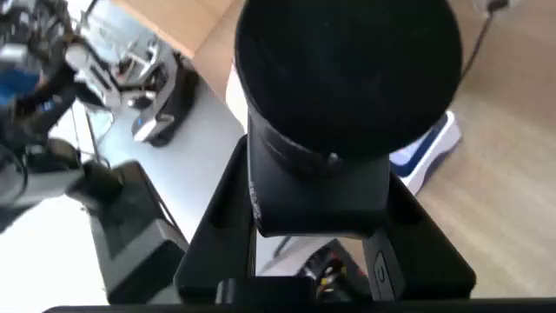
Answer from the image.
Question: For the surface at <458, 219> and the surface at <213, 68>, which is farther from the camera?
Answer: surface at <213, 68>

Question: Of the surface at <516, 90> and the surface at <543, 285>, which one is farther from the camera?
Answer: surface at <516, 90>

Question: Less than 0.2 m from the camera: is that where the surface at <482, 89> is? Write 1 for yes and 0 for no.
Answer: 0

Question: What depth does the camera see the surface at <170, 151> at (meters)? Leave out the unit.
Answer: 2.054

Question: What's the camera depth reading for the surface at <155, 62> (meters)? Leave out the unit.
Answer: 2.071

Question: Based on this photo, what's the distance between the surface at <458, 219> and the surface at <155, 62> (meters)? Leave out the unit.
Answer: 2.192

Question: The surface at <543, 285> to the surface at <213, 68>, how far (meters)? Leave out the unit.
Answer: 0.717

